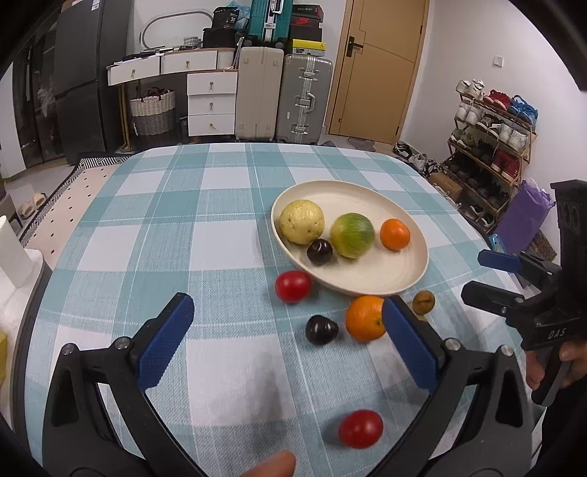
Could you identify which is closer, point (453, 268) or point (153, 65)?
point (453, 268)

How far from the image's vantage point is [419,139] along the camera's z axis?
1930 millimetres

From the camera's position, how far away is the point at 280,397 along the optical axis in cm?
13.3

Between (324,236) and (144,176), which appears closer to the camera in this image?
(324,236)

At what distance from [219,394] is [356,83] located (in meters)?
2.334

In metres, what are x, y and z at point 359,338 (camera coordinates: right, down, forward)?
(0.059, 0.087, 0.161)

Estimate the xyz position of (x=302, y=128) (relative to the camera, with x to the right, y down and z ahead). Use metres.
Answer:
(0.115, -0.739, 1.525)

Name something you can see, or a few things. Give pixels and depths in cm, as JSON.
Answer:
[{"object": "checked tabletop", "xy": [220, 228], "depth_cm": 26.0}]

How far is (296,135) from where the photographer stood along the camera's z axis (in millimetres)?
1550

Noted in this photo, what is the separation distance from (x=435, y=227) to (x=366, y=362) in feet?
0.905

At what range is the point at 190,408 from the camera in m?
0.113

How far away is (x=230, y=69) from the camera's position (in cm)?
118.2

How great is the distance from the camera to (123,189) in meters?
0.295

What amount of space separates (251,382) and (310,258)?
0.428 ft

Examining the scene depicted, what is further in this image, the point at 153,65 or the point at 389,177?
the point at 153,65

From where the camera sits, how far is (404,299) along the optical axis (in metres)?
0.211

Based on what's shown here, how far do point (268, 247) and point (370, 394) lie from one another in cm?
18.1

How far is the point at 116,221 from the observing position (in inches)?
9.45
